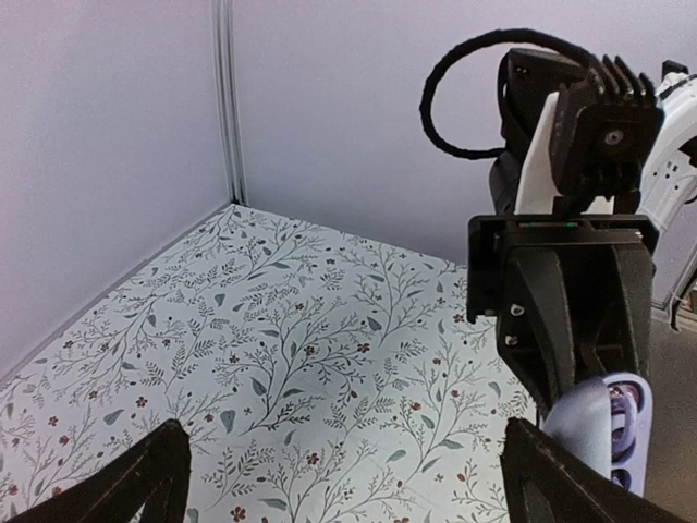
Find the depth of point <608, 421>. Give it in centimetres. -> 8.8 cm
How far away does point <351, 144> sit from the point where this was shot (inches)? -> 28.0 in
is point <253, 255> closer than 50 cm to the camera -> No
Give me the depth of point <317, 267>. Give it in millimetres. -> 659 mm
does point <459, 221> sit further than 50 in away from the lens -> No
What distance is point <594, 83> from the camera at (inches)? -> 3.5 in
